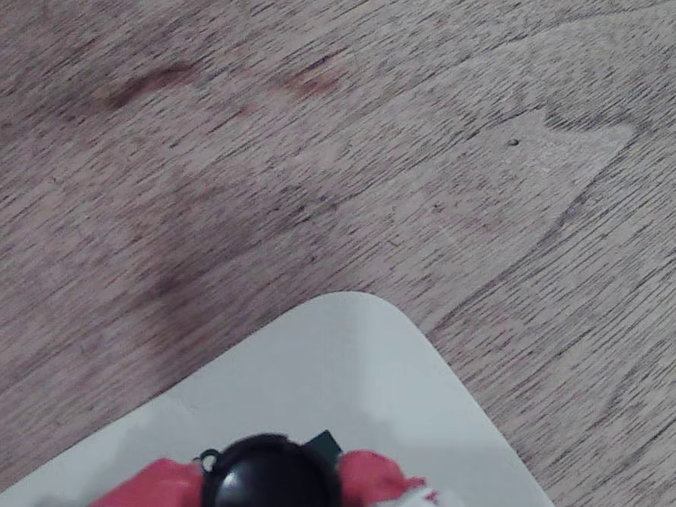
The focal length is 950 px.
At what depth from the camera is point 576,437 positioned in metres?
0.147

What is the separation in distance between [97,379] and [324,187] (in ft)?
0.180

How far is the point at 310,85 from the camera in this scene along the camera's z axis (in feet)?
0.625

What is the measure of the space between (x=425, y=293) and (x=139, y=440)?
0.055m

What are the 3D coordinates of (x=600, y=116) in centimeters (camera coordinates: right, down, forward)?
(5.3, -2.8, 17.8)

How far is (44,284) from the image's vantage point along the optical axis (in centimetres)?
17.5

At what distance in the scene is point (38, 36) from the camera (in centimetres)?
21.1

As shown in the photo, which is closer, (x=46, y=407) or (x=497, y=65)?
(x=46, y=407)

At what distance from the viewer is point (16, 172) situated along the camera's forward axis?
0.190 metres

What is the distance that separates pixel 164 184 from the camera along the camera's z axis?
0.182m

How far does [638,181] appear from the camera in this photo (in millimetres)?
170

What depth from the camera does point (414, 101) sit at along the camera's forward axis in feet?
0.607

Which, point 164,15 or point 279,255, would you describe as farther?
point 164,15

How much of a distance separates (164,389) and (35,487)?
2.9cm

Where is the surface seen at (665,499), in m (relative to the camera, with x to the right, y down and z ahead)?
(0.054, 0.039, 0.139)

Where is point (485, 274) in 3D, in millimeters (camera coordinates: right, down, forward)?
(26, 4, 164)

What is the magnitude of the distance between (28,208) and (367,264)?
0.071 metres

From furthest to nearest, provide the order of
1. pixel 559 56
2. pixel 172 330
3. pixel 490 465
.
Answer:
pixel 559 56
pixel 172 330
pixel 490 465

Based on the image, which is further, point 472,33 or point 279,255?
point 472,33

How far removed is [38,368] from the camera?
16.6cm

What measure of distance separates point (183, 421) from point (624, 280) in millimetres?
81

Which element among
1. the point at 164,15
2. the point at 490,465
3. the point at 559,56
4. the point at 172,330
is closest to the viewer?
the point at 490,465

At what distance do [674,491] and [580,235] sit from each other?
50mm
